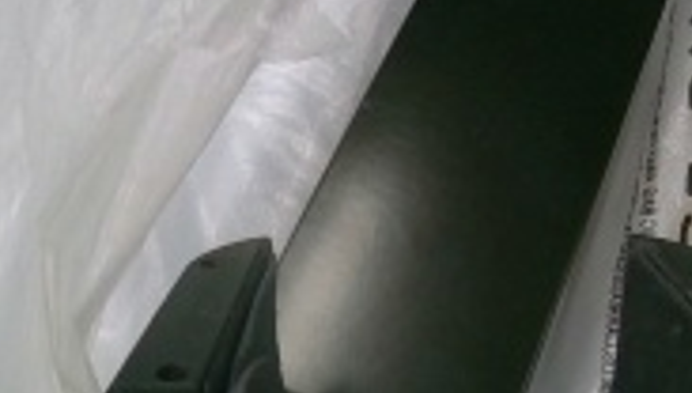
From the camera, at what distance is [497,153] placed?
0.520 ft

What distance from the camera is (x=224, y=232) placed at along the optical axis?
0.203 meters

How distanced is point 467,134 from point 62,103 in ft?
0.397

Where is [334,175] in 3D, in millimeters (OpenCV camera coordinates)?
(-2, -4, 157)

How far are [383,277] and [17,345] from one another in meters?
0.100

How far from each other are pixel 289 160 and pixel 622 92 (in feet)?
0.277

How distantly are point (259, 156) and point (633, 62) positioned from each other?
0.094m

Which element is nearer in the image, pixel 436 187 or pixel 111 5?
pixel 436 187

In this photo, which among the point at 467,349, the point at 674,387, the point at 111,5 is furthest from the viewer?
the point at 111,5

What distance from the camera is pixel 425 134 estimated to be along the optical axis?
16.1 cm

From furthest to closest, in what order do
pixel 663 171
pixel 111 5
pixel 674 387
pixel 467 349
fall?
pixel 111 5
pixel 663 171
pixel 467 349
pixel 674 387

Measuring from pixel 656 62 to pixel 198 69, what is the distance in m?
0.120

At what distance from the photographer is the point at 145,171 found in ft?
0.699

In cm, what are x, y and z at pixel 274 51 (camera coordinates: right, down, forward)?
(-1.9, -3.9, 22.6)

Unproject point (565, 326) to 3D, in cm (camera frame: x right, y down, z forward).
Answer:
(5.0, 3.0, 18.4)

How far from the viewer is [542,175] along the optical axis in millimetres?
156

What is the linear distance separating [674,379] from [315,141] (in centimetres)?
13.8

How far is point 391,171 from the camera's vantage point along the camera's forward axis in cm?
15.7

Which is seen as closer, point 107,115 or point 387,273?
point 387,273

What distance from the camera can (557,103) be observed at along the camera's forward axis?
163mm

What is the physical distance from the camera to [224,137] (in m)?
0.215

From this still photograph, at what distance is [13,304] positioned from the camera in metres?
0.200

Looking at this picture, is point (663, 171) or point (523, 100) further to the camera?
point (663, 171)
